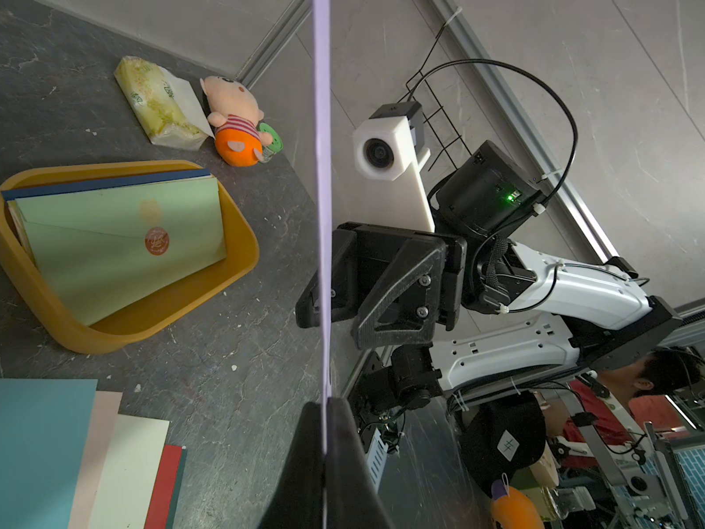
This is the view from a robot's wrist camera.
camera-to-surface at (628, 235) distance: 0.664 metres.
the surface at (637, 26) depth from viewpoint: 0.576 metres.
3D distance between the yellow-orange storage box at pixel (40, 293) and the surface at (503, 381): 0.526 metres.
